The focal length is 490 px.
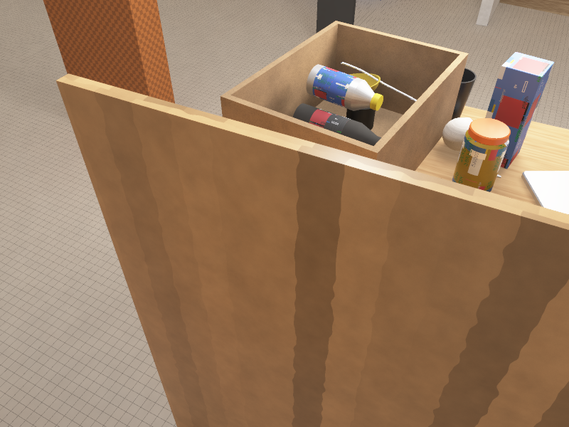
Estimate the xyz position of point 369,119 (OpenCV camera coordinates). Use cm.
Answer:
(18.1, -19.9, 104.6)

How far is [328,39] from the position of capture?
1.068m

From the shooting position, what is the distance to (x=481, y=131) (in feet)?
2.750

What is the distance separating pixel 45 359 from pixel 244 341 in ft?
3.096

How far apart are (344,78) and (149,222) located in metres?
0.471

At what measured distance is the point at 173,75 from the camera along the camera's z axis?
273.5cm

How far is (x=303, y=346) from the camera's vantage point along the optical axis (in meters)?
0.705

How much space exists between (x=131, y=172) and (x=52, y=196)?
60.21 inches

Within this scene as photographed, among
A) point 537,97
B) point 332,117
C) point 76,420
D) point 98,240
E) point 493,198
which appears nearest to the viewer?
point 493,198

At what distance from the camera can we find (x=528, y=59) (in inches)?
34.79

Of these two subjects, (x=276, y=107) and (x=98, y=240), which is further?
(x=98, y=240)

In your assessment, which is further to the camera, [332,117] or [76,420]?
[76,420]

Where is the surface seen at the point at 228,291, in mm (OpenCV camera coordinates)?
(-80, 112, 706)

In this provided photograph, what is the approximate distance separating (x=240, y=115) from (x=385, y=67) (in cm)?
40.1

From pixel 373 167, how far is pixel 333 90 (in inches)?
20.19

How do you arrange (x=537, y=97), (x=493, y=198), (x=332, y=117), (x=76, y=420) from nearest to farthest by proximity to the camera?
1. (x=493, y=198)
2. (x=537, y=97)
3. (x=332, y=117)
4. (x=76, y=420)

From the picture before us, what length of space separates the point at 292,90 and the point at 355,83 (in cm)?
15.5

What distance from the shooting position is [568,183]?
0.918 metres

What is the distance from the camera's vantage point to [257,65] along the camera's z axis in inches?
110.97

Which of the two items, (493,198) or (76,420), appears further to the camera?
(76,420)

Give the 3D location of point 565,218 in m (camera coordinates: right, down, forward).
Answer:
(0.233, 0.004, 0.408)

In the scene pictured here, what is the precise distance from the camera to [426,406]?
65.4 cm

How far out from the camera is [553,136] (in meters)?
1.053
